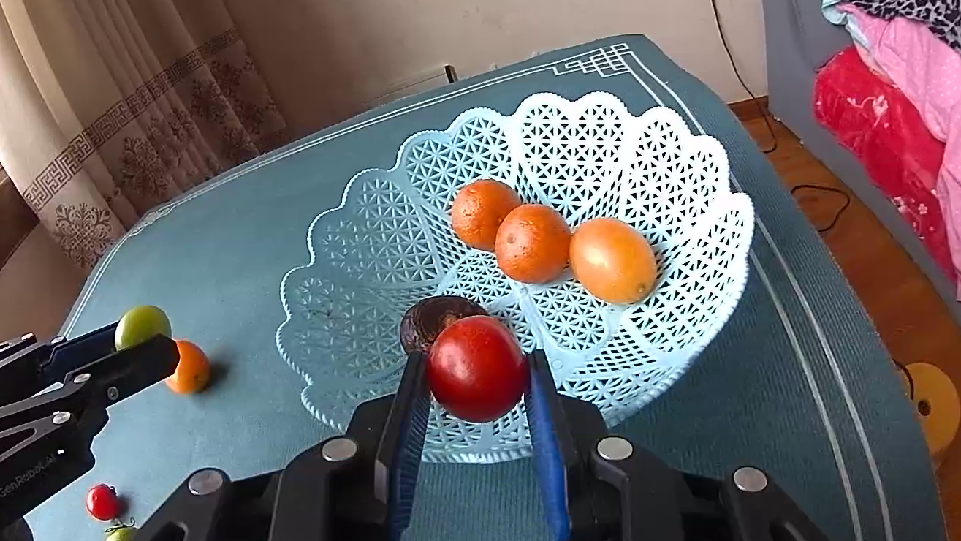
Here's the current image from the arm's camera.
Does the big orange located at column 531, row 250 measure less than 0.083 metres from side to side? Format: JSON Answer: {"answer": true}
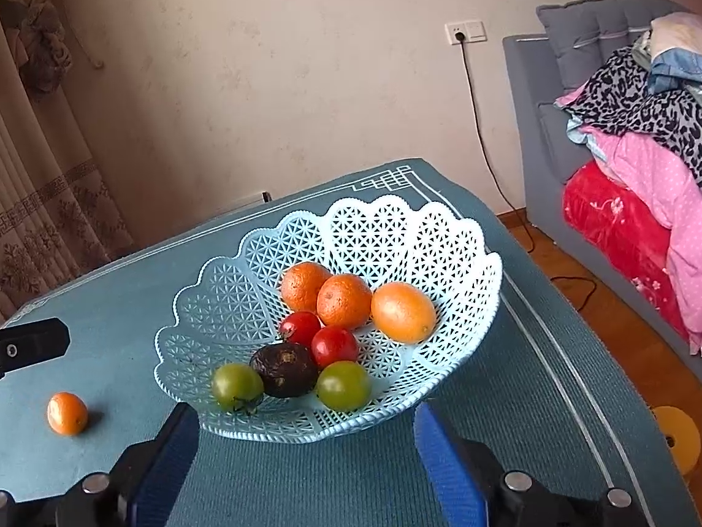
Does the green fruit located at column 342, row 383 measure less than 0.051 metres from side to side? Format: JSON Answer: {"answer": true}
